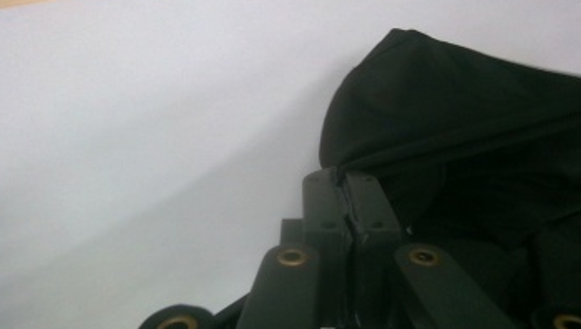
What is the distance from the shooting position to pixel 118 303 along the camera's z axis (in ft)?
0.528

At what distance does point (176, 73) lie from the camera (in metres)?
0.243

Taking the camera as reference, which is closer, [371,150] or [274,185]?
[371,150]

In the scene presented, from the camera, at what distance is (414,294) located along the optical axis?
0.205ft

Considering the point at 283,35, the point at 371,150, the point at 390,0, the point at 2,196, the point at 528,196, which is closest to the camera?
the point at 371,150

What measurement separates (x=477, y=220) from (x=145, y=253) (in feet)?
0.592

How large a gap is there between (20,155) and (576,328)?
0.235 meters

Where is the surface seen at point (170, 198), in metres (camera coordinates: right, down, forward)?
(-0.064, 0.018, 0.193)

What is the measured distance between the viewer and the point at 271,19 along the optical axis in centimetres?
29.4

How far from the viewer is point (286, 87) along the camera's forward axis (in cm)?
25.4

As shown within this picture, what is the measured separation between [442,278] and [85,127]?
209mm

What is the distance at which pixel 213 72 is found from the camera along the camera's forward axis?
250 millimetres

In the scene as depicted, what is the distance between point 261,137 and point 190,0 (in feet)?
0.464

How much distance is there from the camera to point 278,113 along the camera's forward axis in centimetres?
23.9

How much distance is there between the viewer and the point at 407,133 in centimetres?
16.6

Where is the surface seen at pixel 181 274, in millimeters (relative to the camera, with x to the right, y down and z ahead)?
(-52, 53, 172)

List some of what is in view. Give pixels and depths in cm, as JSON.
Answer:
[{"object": "black cloth", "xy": [482, 145], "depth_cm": 14.6}]

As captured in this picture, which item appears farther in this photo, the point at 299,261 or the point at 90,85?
the point at 90,85
